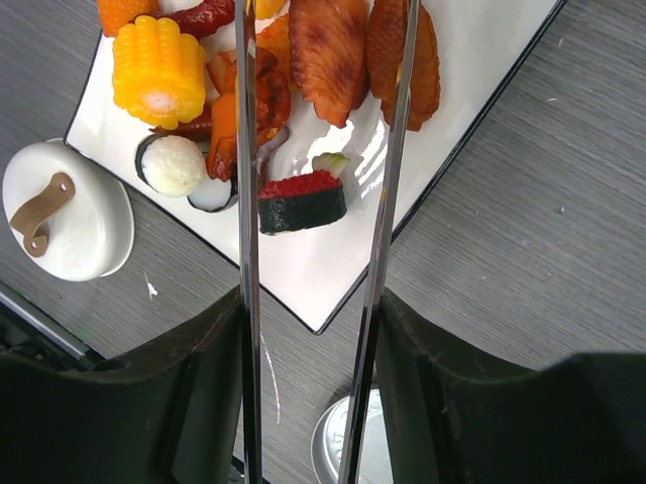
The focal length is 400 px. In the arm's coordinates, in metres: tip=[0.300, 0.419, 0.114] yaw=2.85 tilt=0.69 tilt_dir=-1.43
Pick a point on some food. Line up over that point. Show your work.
Food: at (157, 78)
Where the gripper would land: (360, 243)
Error right in the picture: about -0.088 m
Error up in the picture: about 0.085 m
Picture right, in the arm's axes = (cos(yaw), sin(yaw)) = (cos(2.85), sin(2.85)) = (-0.958, 0.287)
Picture up, in the arm's axes = (-sin(yaw), cos(yaw)) = (-0.287, -0.958)
Move = error right * picture right + error up * picture up = -0.088 * (-0.958, 0.287) + 0.085 * (-0.287, -0.958) = (0.060, -0.107) m
Target = tip + move = (0.300, 0.419) + (0.060, -0.107) = (0.360, 0.312) m
Distance to move = sqrt(0.060^2 + (-0.107)^2) = 0.123 m
Lined up before the move (within 0.02 m)? 0.123 >= 0.02, so no
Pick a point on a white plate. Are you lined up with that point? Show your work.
White plate: at (313, 269)
Where the gripper would land: (360, 243)
Error right in the picture: about -0.028 m
Error up in the picture: about -0.019 m
Picture right, in the arm's axes = (cos(yaw), sin(yaw)) = (cos(2.85), sin(2.85)) = (-0.958, 0.287)
Picture up, in the arm's axes = (-sin(yaw), cos(yaw)) = (-0.287, -0.958)
Move = error right * picture right + error up * picture up = -0.028 * (-0.958, 0.287) + (-0.019) * (-0.287, -0.958) = (0.032, 0.010) m
Target = tip + move = (0.300, 0.419) + (0.032, 0.010) = (0.332, 0.429) m
Distance to move = sqrt(0.032^2 + 0.010^2) = 0.034 m
Lined up (within 0.02 m)? 0.034 >= 0.02, so no
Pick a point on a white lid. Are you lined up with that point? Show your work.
White lid: at (91, 231)
Where the gripper would land: (360, 243)
Error right in the picture: about -0.193 m
Error up in the picture: about -0.006 m (measured in the arm's xy plane; from this camera angle, the point appears above the landing spot)
Picture right, in the arm's axes = (cos(yaw), sin(yaw)) = (cos(2.85), sin(2.85)) = (-0.958, 0.287)
Picture up, in the arm's axes = (-sin(yaw), cos(yaw)) = (-0.287, -0.958)
Move = error right * picture right + error up * picture up = -0.193 * (-0.958, 0.287) + (-0.006) * (-0.287, -0.958) = (0.187, -0.050) m
Target = tip + move = (0.300, 0.419) + (0.187, -0.050) = (0.487, 0.369) m
Distance to move = sqrt(0.187^2 + (-0.050)^2) = 0.194 m
Lined up (within 0.02 m)? 0.194 >= 0.02, so no
